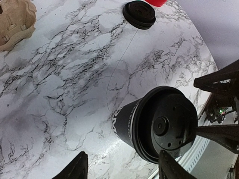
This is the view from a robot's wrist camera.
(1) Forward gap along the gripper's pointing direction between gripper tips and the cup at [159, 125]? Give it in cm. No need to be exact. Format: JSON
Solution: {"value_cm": 3}
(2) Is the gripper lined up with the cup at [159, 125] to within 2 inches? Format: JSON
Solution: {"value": true}
